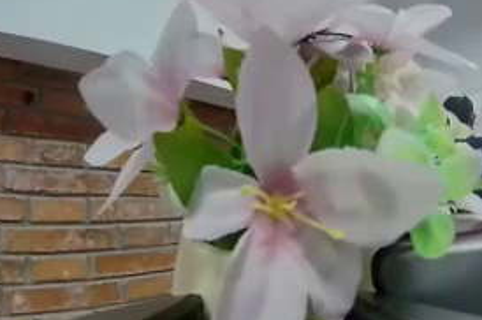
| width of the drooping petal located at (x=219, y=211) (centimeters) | 2.0 |
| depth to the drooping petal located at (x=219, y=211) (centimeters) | 8.6 |
